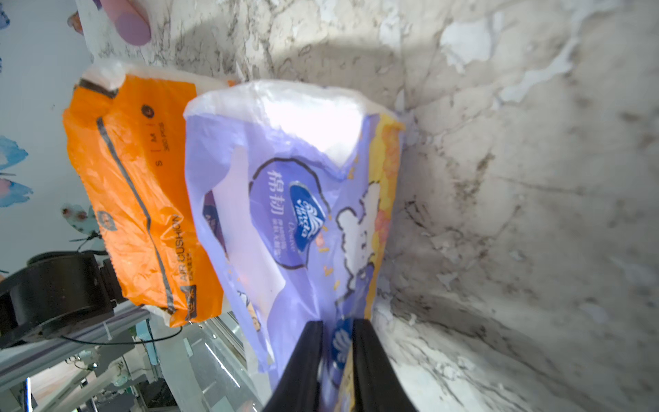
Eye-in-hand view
**Question:** The bright orange pack at column 124, row 122: still ahead of the fingertips after they advance 3 cm in the direction they face?
**Answer:** Yes

**Question:** The lilac pack at column 293, row 149: still ahead of the fingertips after they advance 0.7 cm in the direction they face?
**Answer:** Yes

**Question:** how far to strafe and how far to raise or lower to aim at the bright orange pack at column 124, row 122
(Unit: cm) Reply in plain English.
**Answer:** The sideways and vertical offset from the gripper's axis to the bright orange pack at column 124, row 122 is 10.4 cm left and 7.1 cm up.

**Question:** can u tell if the lilac pack at column 293, row 149 is left or right of gripper
Reply in plain English.
**Answer:** To center on the lilac pack at column 293, row 149, the arm must translate left.

**Question:** Homework: in the wrist camera image, how far above or below the gripper axis is the lilac pack at column 293, row 149? (Unit: cm) Reply in plain English.
**Answer:** Relative to where the jaws point in the wrist view, the lilac pack at column 293, row 149 is 6.8 cm up.

